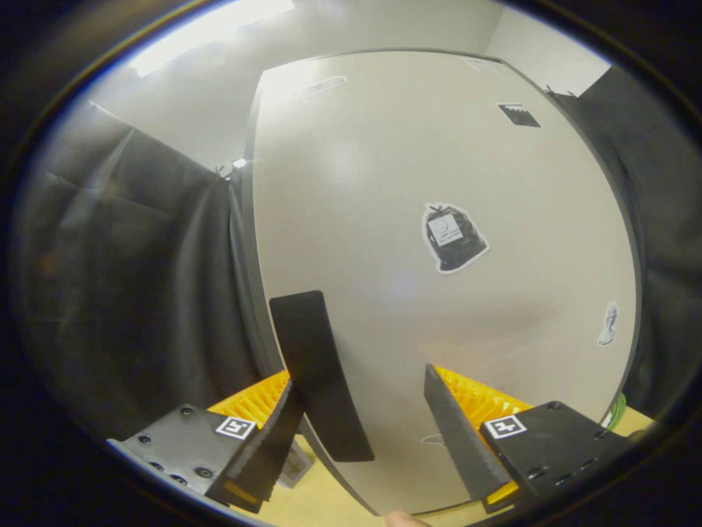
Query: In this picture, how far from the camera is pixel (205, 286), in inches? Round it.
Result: 27
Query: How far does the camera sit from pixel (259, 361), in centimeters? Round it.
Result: 73
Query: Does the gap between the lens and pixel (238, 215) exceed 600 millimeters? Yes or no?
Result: yes
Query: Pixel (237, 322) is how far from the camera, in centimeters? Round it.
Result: 75
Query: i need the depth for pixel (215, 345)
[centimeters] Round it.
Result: 64
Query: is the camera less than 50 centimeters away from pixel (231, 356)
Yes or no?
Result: no
